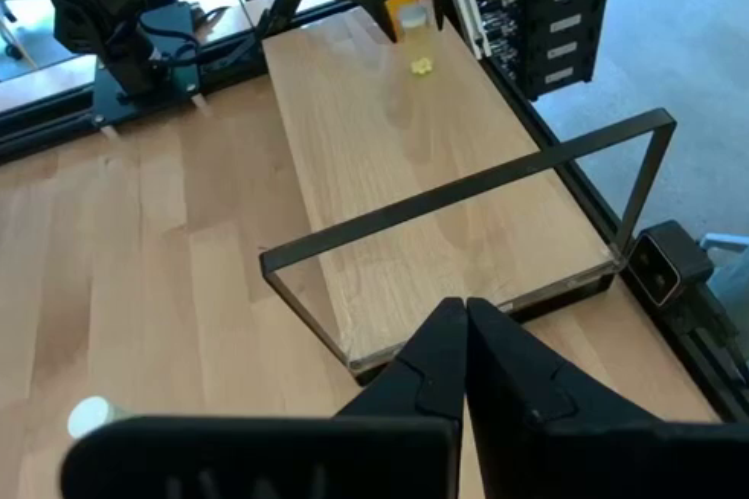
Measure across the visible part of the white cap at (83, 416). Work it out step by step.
Physical size ≈ 2.9 cm
Endpoints: (67, 426), (110, 403)
Size in the image = √((110 - 67)² + (426 - 403)²) = 49 px
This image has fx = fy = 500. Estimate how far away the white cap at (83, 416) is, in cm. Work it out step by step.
Distance = focal length × physical size / size in the image = 500 × 2.9 / 49 = 29.6 cm
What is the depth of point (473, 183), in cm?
22.1
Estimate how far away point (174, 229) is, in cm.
47.4
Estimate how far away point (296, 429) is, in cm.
3.4
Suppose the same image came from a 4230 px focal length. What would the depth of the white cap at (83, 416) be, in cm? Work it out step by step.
Distance = focal length × physical size / size in the image = 4230 × 2.9 / 49 = 250.3 cm
